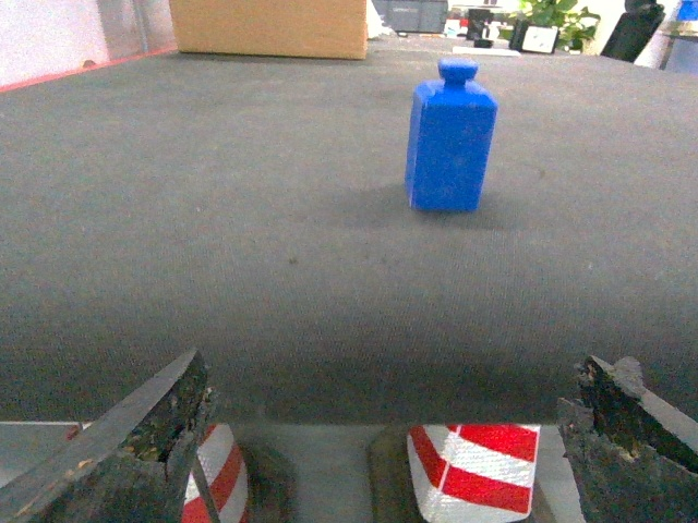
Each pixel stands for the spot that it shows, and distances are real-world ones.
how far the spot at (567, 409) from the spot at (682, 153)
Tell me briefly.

They're about 47.1 centimeters apart.

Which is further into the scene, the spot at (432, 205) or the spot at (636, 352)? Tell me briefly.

The more distant is the spot at (432, 205).

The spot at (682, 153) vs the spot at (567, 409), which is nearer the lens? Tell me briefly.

The closer one is the spot at (567, 409).

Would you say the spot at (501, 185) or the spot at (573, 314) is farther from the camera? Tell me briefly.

Farther: the spot at (501, 185)

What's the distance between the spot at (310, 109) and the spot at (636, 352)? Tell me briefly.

approx 47.4 centimeters

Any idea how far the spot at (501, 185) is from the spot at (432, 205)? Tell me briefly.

Straight line: 8.0 centimeters.

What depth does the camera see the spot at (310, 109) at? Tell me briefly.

Close to 56.4 centimeters.

